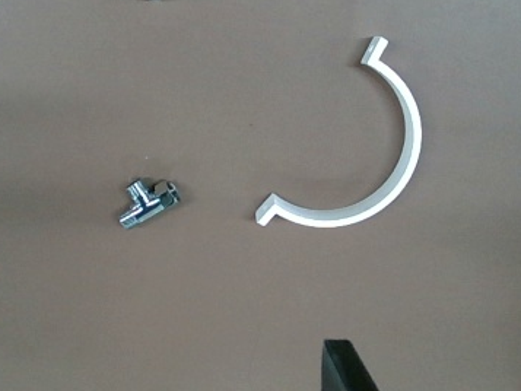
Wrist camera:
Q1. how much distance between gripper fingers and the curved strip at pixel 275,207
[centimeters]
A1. Approximately 35.7 cm

